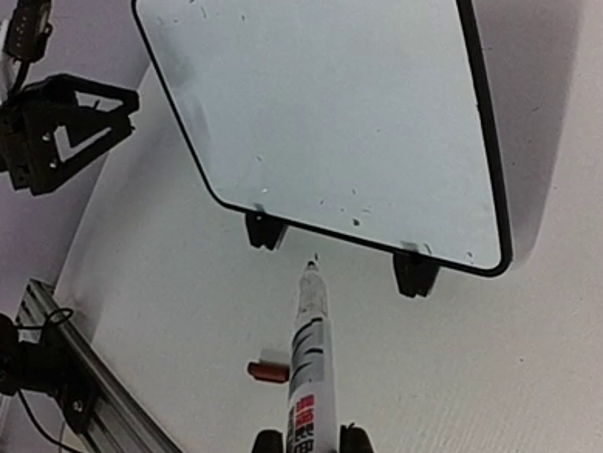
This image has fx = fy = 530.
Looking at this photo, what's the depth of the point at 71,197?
about 786 mm

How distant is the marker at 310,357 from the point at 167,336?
about 454 mm

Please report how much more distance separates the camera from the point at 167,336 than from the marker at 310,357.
about 423 mm

